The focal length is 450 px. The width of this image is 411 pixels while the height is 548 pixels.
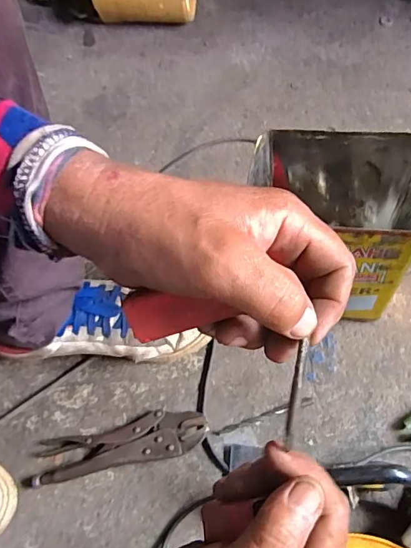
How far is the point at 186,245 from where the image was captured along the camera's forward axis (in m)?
0.185

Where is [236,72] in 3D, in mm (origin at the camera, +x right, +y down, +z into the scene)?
(62, -341, 784)

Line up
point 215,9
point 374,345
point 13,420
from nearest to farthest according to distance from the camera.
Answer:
point 374,345 < point 13,420 < point 215,9

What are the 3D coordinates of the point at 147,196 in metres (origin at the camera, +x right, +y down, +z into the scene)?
(-0.022, -0.032, 0.200)

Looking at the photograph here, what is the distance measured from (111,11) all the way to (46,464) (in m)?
0.737

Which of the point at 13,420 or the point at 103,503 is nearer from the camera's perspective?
the point at 103,503

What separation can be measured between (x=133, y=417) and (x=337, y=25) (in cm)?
73.7

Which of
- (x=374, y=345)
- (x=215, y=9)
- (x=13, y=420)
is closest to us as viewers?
(x=374, y=345)

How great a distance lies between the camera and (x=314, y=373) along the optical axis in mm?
579

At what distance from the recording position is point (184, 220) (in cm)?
19.1

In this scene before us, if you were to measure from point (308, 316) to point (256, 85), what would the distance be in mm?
637

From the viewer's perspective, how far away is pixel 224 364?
0.617 m

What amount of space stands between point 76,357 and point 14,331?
0.481 feet

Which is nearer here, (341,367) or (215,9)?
(341,367)

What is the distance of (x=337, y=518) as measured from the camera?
204 mm

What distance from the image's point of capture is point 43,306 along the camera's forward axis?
51.8 centimetres

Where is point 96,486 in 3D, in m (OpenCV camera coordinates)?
(-0.126, 0.266, 0.590)

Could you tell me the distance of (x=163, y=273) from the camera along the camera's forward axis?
0.192 m

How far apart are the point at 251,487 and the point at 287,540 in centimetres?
4.1

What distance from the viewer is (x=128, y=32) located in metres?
0.867

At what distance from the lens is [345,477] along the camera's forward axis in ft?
1.427

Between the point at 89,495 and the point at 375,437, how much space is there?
366mm

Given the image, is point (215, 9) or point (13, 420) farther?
point (215, 9)
